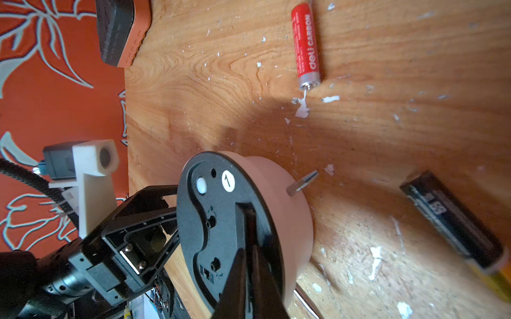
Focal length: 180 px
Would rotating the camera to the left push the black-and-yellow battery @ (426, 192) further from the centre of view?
yes
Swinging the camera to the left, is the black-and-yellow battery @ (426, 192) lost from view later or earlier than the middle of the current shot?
earlier
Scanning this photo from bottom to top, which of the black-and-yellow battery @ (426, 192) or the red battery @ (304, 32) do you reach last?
the red battery
